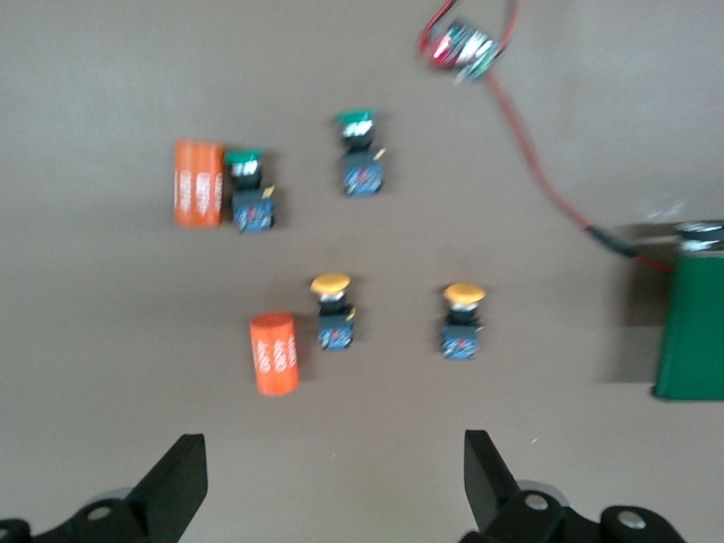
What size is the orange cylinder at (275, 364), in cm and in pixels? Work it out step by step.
True size ≈ 8.8 cm
Edges: (271, 314), (278, 395)
Apparent size = √((278 - 271)² + (395 - 314)²) = 81 px
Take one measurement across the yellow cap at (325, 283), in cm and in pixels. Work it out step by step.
True size ≈ 3.8 cm
Edges: (312, 283), (348, 283)
Apparent size = 348 - 312 = 36 px
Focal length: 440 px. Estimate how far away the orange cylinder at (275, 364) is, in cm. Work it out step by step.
Distance from the camera = focal length × true size / apparent size = 440 × 8.8 / 81 = 47.8 cm
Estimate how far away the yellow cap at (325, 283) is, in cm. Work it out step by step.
Distance from the camera = focal length × true size / apparent size = 440 × 3.8 / 36 = 46.4 cm
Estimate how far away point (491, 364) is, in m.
0.506
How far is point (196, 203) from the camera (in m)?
0.423
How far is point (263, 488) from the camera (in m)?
0.568
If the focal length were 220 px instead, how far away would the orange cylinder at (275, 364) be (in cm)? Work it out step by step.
Distance from the camera = focal length × true size / apparent size = 220 × 8.8 / 81 = 23.9 cm
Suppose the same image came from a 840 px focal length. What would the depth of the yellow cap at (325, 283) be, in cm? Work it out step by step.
Distance from the camera = focal length × true size / apparent size = 840 × 3.8 / 36 = 88.7 cm
